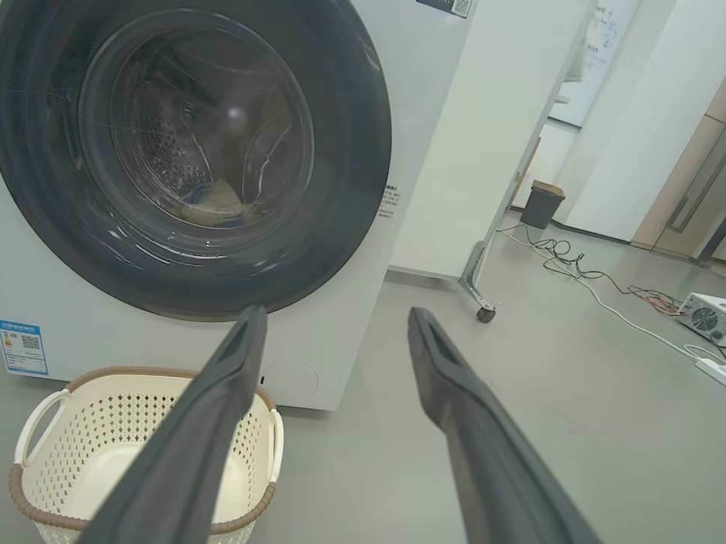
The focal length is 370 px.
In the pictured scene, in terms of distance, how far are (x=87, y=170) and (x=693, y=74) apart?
4509 mm

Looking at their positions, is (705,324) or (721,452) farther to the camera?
(705,324)

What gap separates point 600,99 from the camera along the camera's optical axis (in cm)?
355.3

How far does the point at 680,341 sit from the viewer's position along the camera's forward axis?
175.7cm

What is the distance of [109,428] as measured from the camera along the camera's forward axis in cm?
52.5

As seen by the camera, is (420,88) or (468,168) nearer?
(420,88)

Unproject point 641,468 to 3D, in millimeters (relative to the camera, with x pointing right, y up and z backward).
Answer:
(642, -453, -886)

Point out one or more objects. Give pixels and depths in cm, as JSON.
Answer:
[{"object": "power strip", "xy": [721, 369], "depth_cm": 155.2}]

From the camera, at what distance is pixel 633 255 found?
11.579 feet

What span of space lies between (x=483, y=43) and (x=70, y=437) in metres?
1.309

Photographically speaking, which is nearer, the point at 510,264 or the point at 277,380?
the point at 277,380

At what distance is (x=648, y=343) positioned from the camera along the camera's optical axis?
1.610 metres

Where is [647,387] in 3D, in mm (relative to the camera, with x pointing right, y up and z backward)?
(921, -377, -1251)

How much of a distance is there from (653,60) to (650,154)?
2.726 feet

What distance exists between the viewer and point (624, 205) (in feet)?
12.263

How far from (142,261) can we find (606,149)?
13.196 ft

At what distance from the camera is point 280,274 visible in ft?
1.698

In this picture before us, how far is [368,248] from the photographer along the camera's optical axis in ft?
1.838
